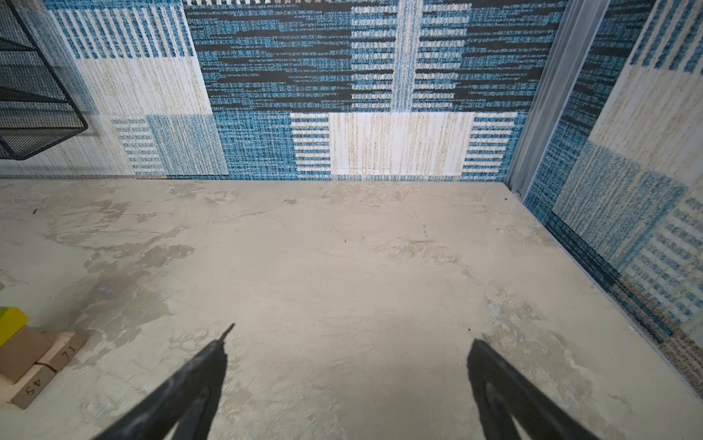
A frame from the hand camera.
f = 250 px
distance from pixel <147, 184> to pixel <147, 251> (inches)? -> The straight-line distance between pixel <147, 184> and pixel <147, 251> is 8.1 in.
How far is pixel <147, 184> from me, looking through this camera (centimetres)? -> In this image, the depth of pixel <147, 184> is roughly 46.0 cm.
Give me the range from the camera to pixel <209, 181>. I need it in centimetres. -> The estimated depth of pixel <209, 181> from the camera is 46.6 cm.
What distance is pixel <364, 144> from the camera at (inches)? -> In camera coordinates, pixel <364, 144> has a depth of 18.4 in.
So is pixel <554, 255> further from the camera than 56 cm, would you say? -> no
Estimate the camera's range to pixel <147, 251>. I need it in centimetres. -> In this image, the depth of pixel <147, 251> is roughly 32.0 cm.
